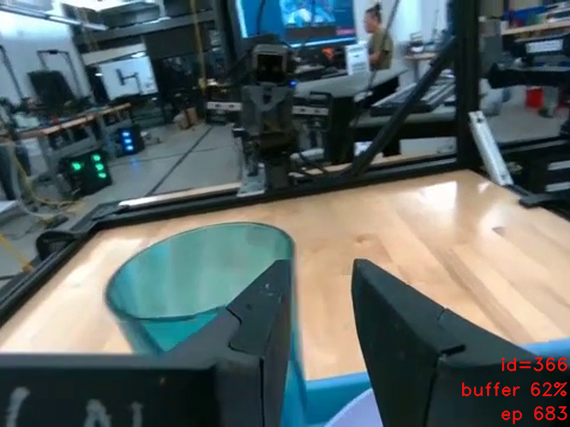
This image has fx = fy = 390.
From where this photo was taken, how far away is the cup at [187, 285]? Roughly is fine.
21 cm

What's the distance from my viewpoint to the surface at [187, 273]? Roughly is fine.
22 cm

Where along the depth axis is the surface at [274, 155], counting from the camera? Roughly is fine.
72 cm

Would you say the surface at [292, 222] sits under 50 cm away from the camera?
no

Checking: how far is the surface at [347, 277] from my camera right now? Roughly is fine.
45 cm

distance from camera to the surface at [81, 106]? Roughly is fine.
494 cm

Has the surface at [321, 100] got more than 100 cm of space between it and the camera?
no

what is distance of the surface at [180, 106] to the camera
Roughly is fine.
531 cm

